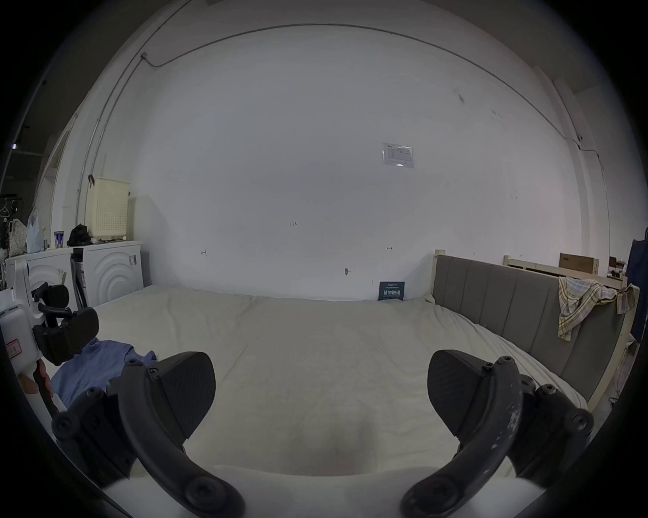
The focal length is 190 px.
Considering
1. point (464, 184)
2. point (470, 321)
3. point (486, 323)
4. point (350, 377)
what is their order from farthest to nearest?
point (464, 184) → point (470, 321) → point (486, 323) → point (350, 377)

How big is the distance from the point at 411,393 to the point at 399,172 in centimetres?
121.0

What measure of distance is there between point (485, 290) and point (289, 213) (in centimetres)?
112.3

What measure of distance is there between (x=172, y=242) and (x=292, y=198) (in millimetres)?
983

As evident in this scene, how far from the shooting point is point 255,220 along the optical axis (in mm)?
1146

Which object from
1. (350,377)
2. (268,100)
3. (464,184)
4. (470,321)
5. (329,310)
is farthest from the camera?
(464,184)

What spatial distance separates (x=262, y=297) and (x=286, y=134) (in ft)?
3.509

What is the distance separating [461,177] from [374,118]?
2.539 ft

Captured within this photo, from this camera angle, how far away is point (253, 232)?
115.3 centimetres

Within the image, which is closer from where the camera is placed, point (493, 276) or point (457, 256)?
point (493, 276)

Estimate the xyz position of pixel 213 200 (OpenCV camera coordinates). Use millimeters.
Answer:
(-752, -403, 1127)

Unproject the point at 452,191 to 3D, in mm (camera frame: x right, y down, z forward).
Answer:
(923, -491, 1129)

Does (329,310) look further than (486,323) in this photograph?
Yes

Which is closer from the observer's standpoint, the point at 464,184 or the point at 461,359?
the point at 461,359

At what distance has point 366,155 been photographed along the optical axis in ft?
3.628

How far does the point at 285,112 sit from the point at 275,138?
0.222m

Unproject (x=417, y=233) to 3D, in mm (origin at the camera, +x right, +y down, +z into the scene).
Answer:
(619, -170, 1162)

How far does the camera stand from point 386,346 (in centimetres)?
60.5

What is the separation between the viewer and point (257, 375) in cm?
43.7

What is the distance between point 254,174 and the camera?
3.651 ft

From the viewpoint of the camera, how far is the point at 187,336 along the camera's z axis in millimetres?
548

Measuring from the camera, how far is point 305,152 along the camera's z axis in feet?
3.613

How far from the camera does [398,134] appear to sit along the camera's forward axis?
108.5 cm
